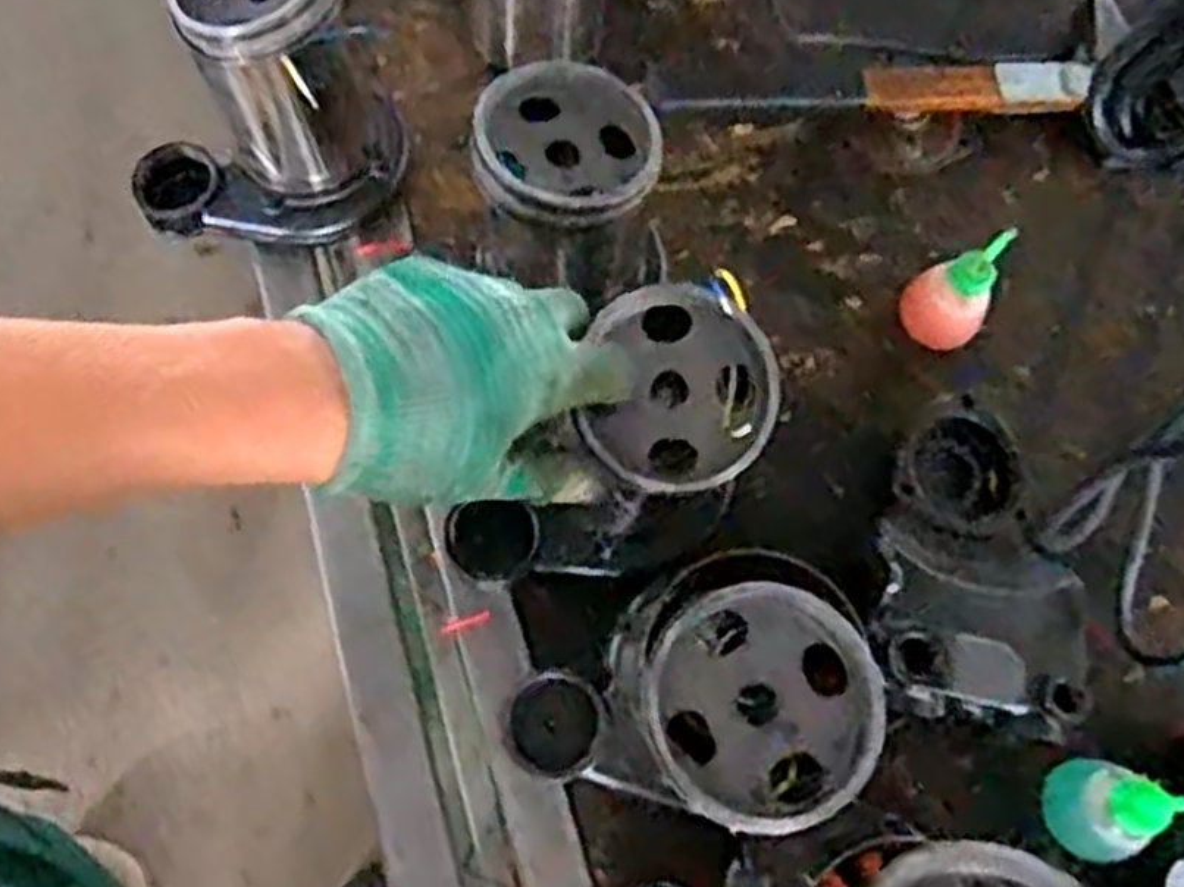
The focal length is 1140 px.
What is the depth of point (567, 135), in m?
0.539
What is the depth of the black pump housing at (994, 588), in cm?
62.4
